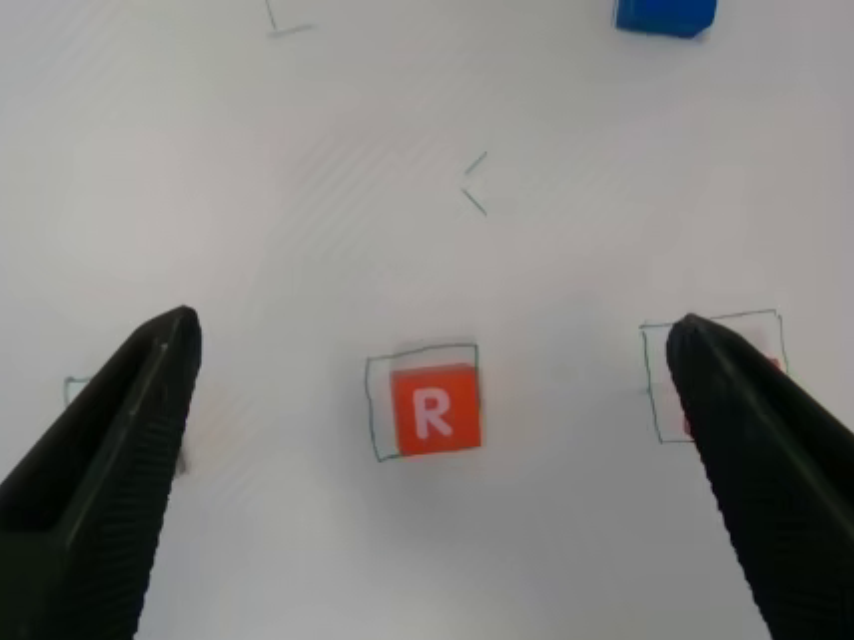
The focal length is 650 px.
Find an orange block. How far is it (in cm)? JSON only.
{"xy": [437, 389], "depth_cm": 22.9}
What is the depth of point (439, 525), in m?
0.250
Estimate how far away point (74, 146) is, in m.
0.224
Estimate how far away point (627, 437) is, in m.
0.252
